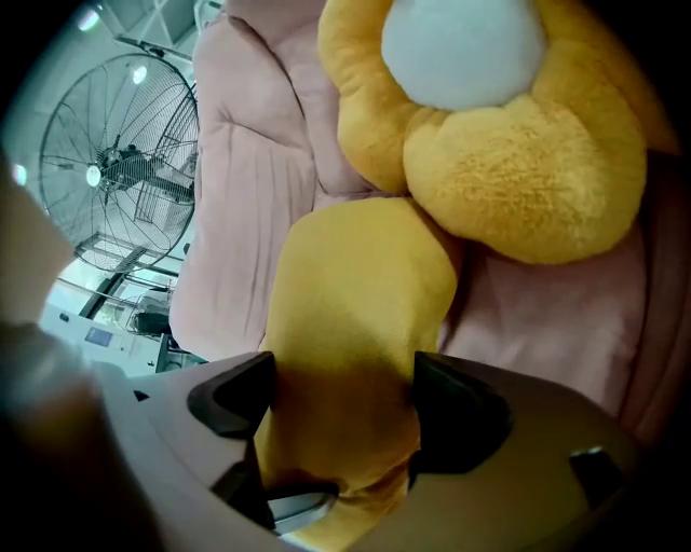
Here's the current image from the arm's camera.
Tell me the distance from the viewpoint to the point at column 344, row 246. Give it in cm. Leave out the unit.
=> 9.0
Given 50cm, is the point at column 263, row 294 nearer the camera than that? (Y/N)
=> Y
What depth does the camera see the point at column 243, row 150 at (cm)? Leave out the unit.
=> 18.6
